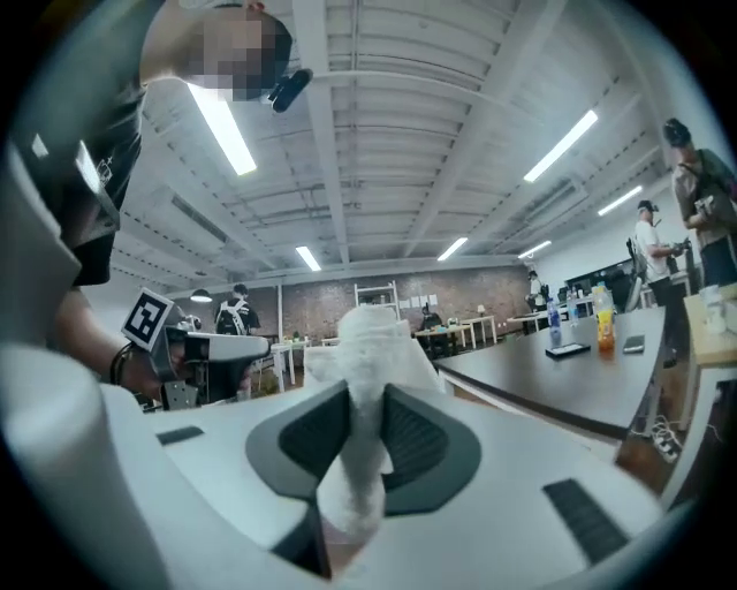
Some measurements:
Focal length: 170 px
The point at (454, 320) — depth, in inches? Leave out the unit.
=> 101.7
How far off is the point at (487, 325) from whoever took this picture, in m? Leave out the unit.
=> 4.656
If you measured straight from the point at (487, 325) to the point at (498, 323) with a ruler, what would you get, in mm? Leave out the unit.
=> 426
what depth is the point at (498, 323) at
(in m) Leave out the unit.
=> 4.674
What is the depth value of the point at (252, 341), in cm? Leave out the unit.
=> 19.1
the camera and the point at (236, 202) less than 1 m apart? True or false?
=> false
